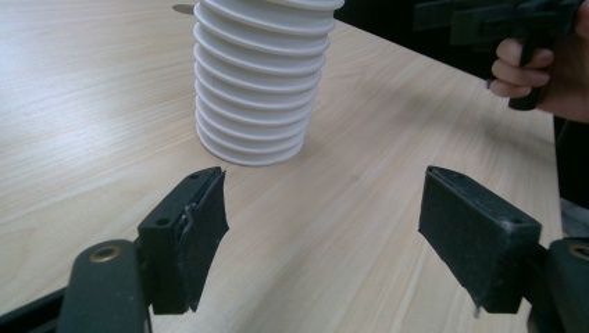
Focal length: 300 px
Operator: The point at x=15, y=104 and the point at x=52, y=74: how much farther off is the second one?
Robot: About 37 millimeters.
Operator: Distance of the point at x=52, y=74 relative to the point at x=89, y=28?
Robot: About 114 millimeters.
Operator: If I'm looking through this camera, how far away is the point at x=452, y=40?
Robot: About 232 millimeters.
